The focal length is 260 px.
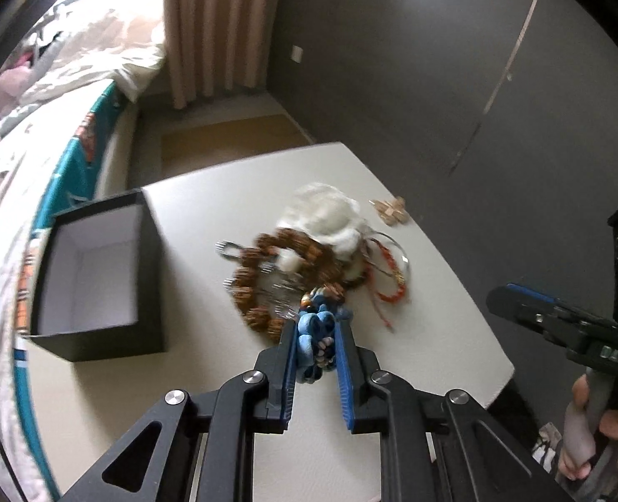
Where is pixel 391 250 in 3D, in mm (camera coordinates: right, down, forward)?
(81, -1, 244)

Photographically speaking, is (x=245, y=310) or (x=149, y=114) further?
(x=149, y=114)

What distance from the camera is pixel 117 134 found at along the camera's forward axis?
0.630 m

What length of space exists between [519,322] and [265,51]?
5.798 feet

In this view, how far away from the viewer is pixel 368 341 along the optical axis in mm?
189

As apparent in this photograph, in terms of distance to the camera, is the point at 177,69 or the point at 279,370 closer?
the point at 279,370

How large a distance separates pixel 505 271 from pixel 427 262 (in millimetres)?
411

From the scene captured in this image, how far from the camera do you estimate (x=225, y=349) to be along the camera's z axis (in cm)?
17.0

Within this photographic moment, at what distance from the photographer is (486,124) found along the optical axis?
0.418 m

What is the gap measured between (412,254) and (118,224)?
282mm

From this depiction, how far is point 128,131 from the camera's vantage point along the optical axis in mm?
777

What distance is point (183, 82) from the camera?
3.428 ft

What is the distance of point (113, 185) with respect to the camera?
0.551m

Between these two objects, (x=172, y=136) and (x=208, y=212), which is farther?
(x=172, y=136)

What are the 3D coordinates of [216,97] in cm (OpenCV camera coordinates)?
(-58.1, -96.3, 132.0)

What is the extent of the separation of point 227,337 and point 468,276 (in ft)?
2.065

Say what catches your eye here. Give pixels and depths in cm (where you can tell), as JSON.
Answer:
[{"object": "brown bead bracelet", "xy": [271, 280]}, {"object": "blue flower bracelet", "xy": [315, 337]}, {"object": "open black box", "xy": [91, 276]}, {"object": "crumpled white pouch", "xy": [325, 218], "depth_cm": 21.6}]

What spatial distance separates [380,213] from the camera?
268 millimetres
